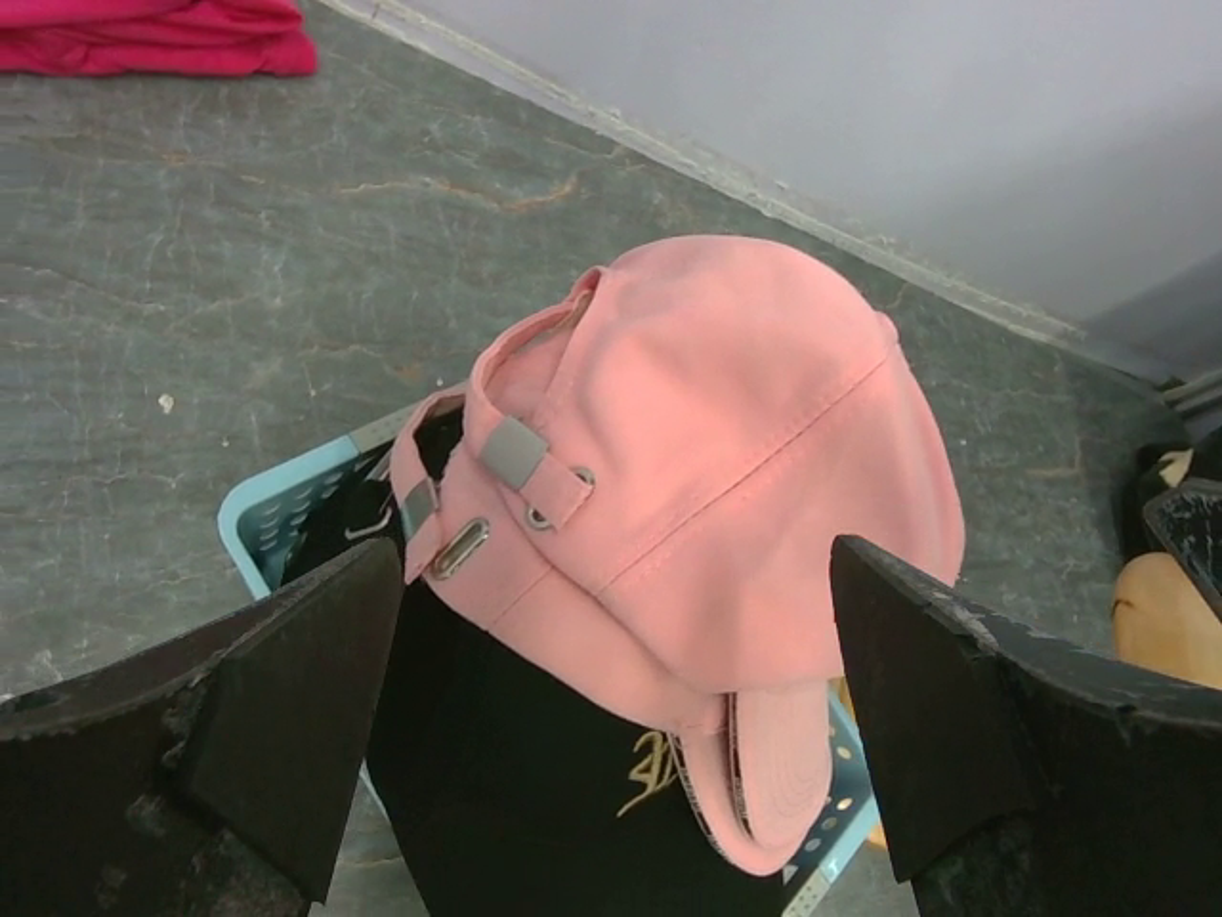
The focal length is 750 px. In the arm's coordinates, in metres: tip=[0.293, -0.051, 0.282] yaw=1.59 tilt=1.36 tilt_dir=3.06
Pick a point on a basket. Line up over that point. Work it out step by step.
Basket: pixel (264, 511)
Going straight down, the gripper lands at: (458, 658)
Gap right in the picture ≈ -0.068 m
Gap up in the picture ≈ 0.069 m
Picture right, in the arm's axes = (cos(yaw), sin(yaw)) = (cos(1.59), sin(1.59)) = (-0.019, 1.000)
Picture up, in the arm's axes = (-sin(yaw), cos(yaw)) = (-1.000, -0.019)
Move = gap right × picture right + gap up × picture up = -0.068 × (-0.019, 1.000) + 0.069 × (-1.000, -0.019) = (-0.068, -0.069) m
New position = tip + move = (0.293, -0.051) + (-0.068, -0.069) = (0.225, -0.120) m
Length of the move = √((-0.068)² + (-0.069)²) = 0.097 m
Already lined up (within 0.02 m)? 0.097 ≥ 0.02, so no
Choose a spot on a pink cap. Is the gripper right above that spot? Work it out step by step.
Pink cap: pixel (711, 415)
Going straight down, the gripper lands at: (458, 658)
Gap right in the picture ≈ 0.053 m
Gap up in the picture ≈ 0.066 m
Picture right, in the arm's axes = (cos(yaw), sin(yaw)) = (cos(1.59), sin(1.59)) = (-0.019, 1.000)
Picture up, in the arm's axes = (-sin(yaw), cos(yaw)) = (-1.000, -0.019)
Move = gap right × picture right + gap up × picture up = 0.053 × (-0.019, 1.000) + 0.066 × (-1.000, -0.019) = (-0.067, 0.052) m
New position = tip + move = (0.293, -0.051) + (-0.067, 0.052) = (0.226, 0.001) m
Length of the move = √((-0.067)² + 0.052²) = 0.085 m
Lined up (within 0.02 m)? 0.085 ≥ 0.02, so no
